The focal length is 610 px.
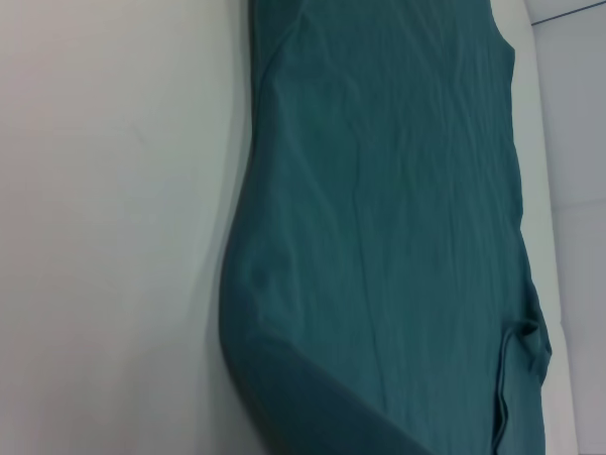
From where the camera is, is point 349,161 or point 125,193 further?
point 349,161

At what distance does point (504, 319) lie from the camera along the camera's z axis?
1.762 ft

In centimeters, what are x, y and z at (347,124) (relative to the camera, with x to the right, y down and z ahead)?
(2.2, -5.1, 30.3)

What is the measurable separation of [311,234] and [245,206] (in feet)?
0.121

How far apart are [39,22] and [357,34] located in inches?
8.55

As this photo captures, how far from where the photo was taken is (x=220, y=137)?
0.212 meters

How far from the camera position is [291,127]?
0.791 ft

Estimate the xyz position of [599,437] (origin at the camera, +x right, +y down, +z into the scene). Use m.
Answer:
(0.388, 0.275, 0.809)

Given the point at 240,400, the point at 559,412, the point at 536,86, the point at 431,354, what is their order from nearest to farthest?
the point at 240,400, the point at 431,354, the point at 559,412, the point at 536,86

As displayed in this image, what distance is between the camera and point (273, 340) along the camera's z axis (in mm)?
199

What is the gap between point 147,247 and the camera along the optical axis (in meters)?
0.172

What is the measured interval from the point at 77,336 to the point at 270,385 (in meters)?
0.071

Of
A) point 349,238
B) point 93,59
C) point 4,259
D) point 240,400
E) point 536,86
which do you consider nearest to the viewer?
point 4,259

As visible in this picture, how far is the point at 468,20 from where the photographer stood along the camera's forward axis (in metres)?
0.611

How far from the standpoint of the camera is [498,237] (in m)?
0.576

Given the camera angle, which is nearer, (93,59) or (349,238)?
(93,59)

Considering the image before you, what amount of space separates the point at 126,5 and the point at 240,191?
69 millimetres

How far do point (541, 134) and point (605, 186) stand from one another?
130 mm

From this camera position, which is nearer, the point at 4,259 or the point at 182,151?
the point at 4,259

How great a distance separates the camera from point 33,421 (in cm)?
13.2

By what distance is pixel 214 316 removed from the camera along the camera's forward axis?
19.2 centimetres

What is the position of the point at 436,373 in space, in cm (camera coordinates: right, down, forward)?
(7.8, 8.6, 35.9)

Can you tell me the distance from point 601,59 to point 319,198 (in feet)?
3.135
